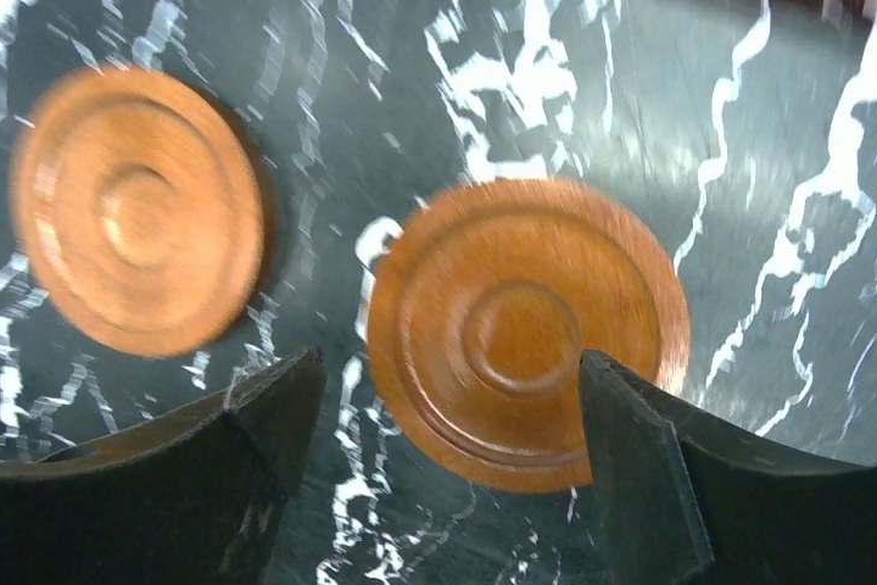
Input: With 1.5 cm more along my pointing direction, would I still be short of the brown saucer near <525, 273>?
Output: Yes.
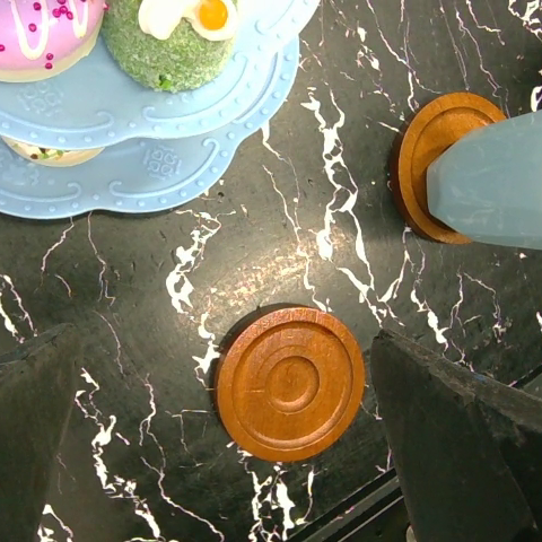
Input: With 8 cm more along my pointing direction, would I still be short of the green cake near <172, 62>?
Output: Yes.
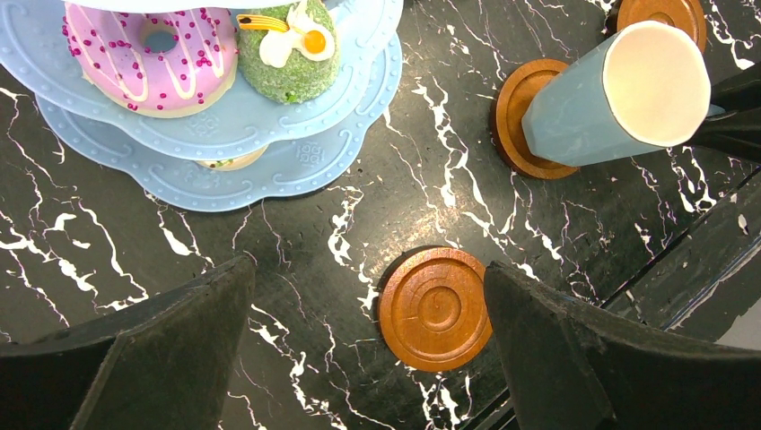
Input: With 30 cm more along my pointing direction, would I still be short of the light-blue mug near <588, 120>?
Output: No.
